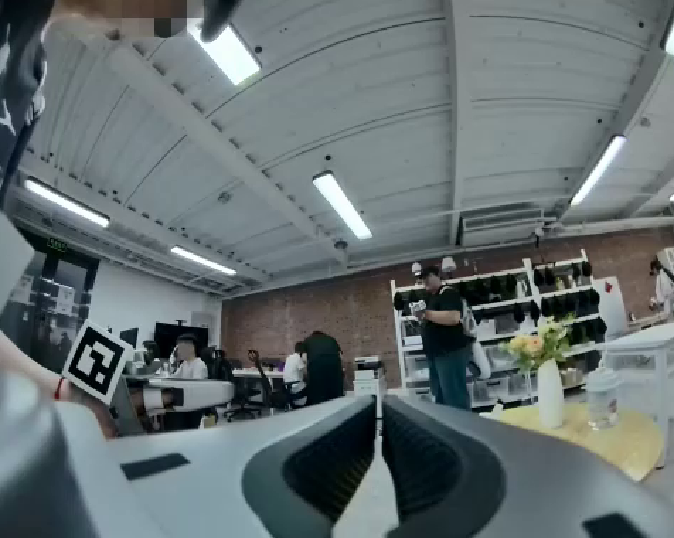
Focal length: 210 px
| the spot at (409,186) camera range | 2.50 meters |
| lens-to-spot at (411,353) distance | 2.85 meters |
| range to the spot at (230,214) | 3.04 meters |
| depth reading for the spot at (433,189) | 2.50 meters |
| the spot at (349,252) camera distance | 4.18 meters |
